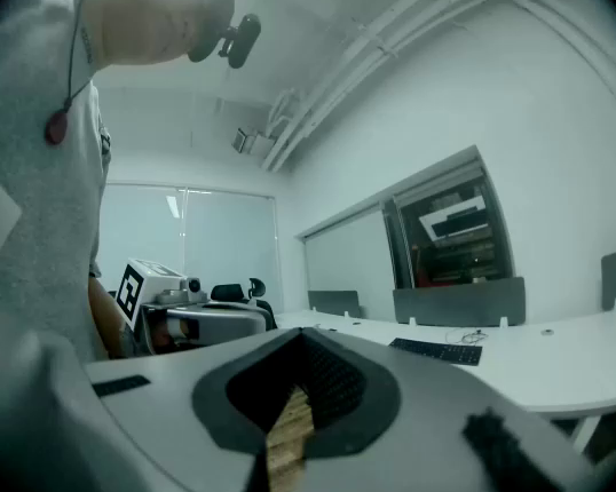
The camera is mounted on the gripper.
Question: What's farther from the viewpoint: pixel column 439, row 259 or pixel column 348, row 215?
Answer: pixel column 348, row 215

Question: Pixel column 392, row 295 farther than pixel column 397, row 166 by? (Unit: centimeters) No need to be exact. Digits only.
Answer: 19

Question: Measure pixel column 405, row 137 to pixel column 392, row 295, straight line. (Unit: centimeters) No need to be exact. Digits only.
Answer: 128

Question: is pixel column 289, row 240 more distant from the lens than pixel column 405, row 137
Reply YES or NO.
Answer: YES

Question: Depth to pixel column 464, row 229, please. (Unit: centimeters) No need to be exact. Digits only.
Answer: 107

Question: Distance between pixel column 289, row 240 and pixel column 464, row 229 please
(Unit: centimeters) No need to be exact. Digits only.
Answer: 199

Question: How far do you reckon pixel column 439, row 259 is from pixel column 397, row 166? (Unit: centimeters) No need to be exact. Digits only.
Answer: 82

